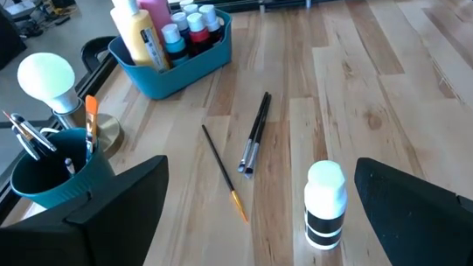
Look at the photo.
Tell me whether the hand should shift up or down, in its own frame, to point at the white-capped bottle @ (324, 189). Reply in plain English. In the gripper's frame, pointing straight at the white-capped bottle @ (324, 189) requires the gripper to move down.
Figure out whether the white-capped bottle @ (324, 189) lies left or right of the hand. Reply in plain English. For alignment with the white-capped bottle @ (324, 189), the direction of travel is right.
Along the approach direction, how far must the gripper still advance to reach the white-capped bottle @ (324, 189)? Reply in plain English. Projected onto the approach axis, the distance from the fingertips to the white-capped bottle @ (324, 189) comes to 83 millimeters.
